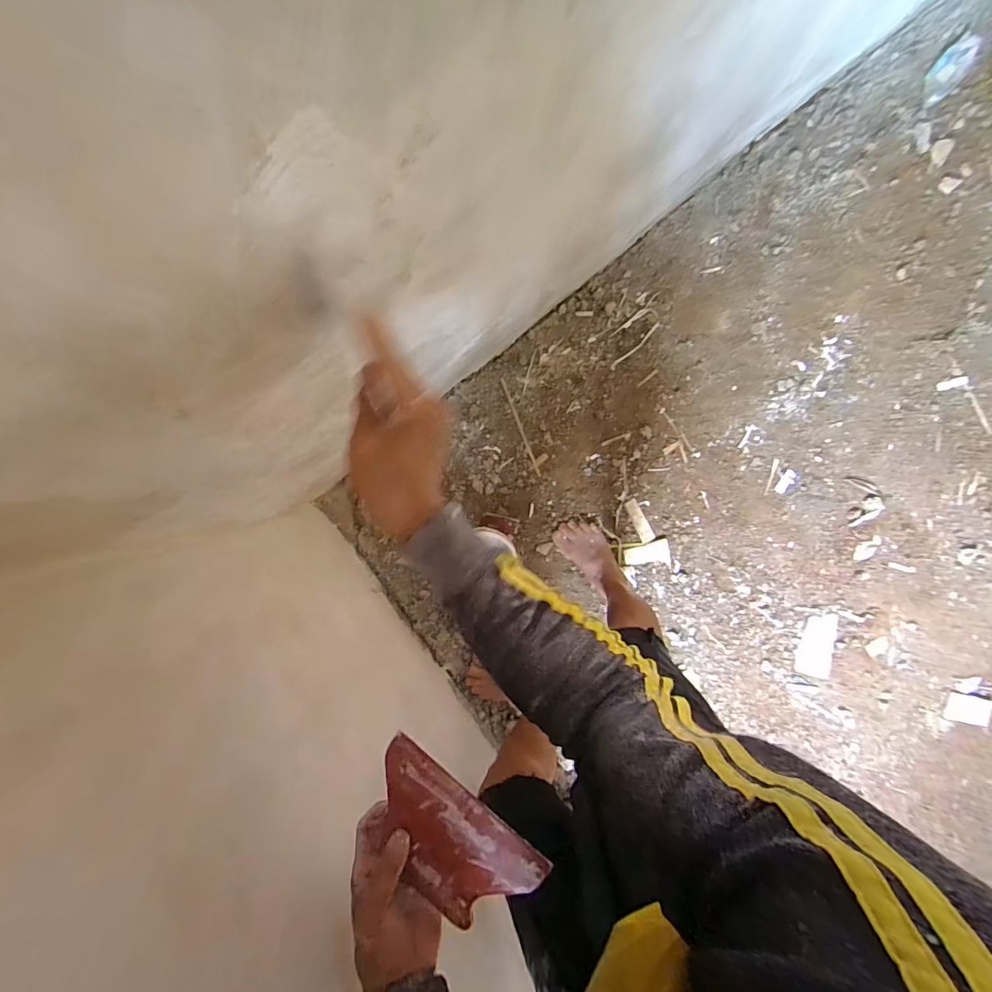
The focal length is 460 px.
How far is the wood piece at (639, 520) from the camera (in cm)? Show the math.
Endpoints: (627, 499), (650, 542)
Physical size ≈ 12.9 cm
Size in pixels = sqrt((650 - 627)^2 + (542 - 499)^2) = 49 px
Distance from the camera = focal length * physical size / size in pixels = 460 * 12.9 / 49 = 121.1 cm
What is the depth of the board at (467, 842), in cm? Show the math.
Endpoints: (386, 750), (539, 886)
Physical size ≈ 19.1 cm
Size in pixels = sqrt((539 - 386)^2 + (886 - 750)^2) = 205 px
Distance from the camera = focal length * physical size / size in pixels = 460 * 19.1 / 205 = 42.9 cm
